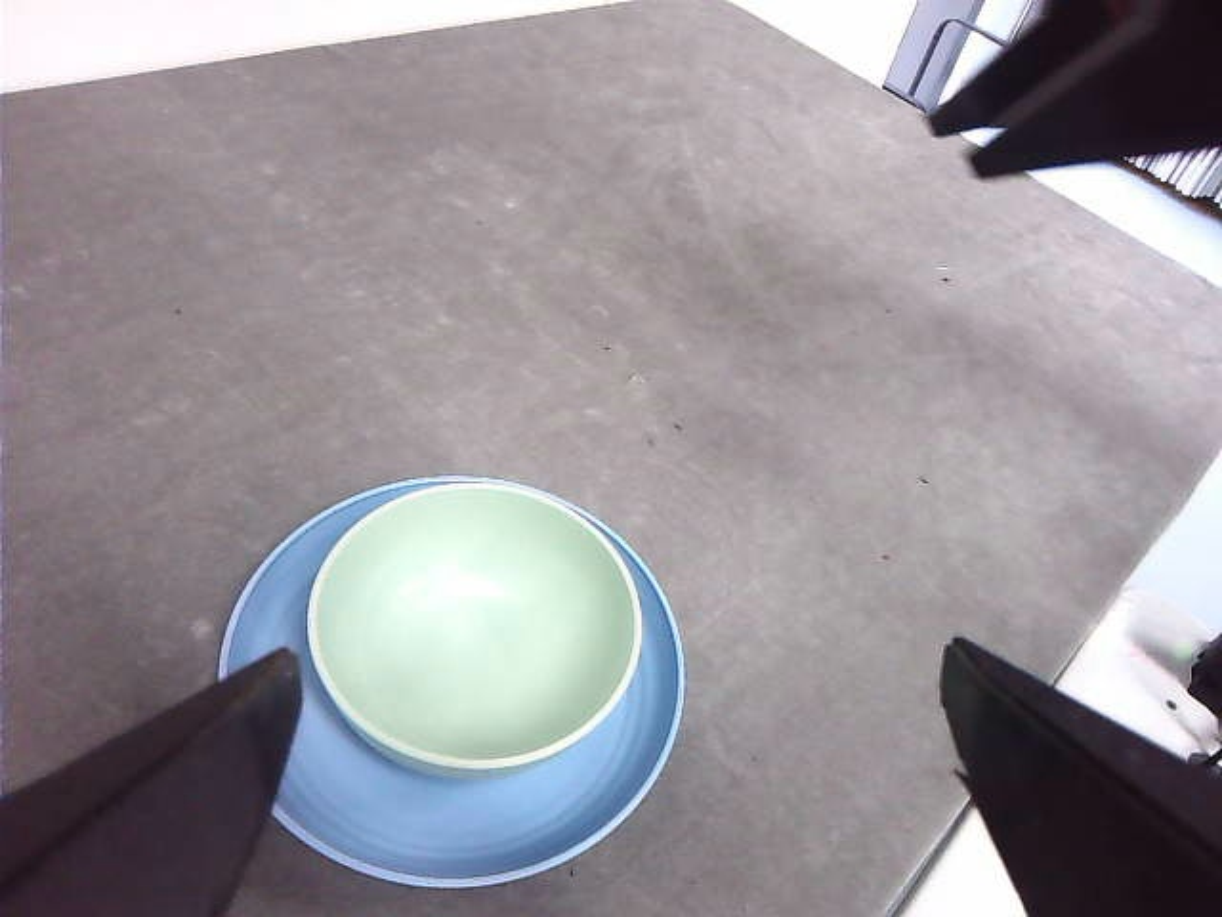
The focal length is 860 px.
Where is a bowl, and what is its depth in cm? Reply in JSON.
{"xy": [474, 619], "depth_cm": 41.4}
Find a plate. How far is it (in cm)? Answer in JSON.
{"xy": [650, 713], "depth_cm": 38.1}
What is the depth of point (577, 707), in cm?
37.2
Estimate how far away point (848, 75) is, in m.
1.022
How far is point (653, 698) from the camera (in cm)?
38.6
